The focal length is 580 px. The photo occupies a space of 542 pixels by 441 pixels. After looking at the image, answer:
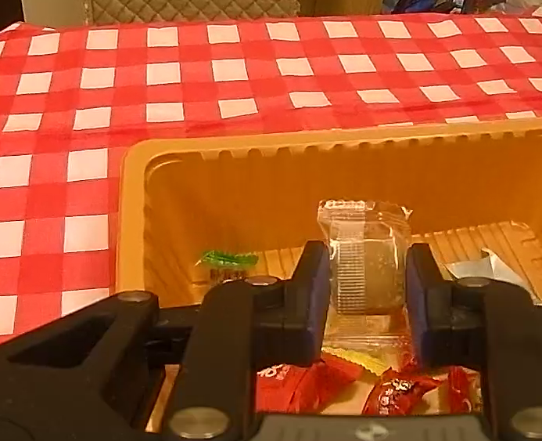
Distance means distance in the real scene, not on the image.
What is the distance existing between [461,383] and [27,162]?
29.9 cm

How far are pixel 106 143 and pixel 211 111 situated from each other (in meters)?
0.082

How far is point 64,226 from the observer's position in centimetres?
33.9

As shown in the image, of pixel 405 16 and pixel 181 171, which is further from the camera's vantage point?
pixel 405 16

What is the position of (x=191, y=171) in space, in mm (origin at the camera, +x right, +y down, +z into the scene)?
(-42, -25, 304)

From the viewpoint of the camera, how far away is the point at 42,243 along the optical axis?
33.0cm

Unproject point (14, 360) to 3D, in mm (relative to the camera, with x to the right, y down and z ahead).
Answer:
(-39, 22, 81)

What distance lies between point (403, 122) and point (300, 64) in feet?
0.357

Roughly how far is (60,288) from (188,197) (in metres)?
0.090

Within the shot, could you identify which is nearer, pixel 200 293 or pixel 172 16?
pixel 200 293

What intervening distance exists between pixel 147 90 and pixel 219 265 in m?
0.190

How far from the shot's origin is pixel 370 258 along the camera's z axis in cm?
15.4

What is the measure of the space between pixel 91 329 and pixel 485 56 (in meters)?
0.495

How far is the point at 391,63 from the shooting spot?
0.482 meters

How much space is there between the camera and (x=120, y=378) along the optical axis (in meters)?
0.082

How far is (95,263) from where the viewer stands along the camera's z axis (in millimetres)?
323

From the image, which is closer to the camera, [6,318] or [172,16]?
[6,318]

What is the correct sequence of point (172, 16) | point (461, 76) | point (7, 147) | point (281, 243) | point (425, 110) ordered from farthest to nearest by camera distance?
point (172, 16), point (461, 76), point (425, 110), point (7, 147), point (281, 243)

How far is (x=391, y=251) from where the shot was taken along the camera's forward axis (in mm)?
153

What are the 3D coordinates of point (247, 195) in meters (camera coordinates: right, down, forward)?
(-0.013, -0.013, 0.316)

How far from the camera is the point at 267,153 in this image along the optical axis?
305 mm

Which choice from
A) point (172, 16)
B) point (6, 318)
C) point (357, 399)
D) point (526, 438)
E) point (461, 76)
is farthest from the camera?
point (172, 16)

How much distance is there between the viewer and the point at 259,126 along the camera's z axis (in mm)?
407
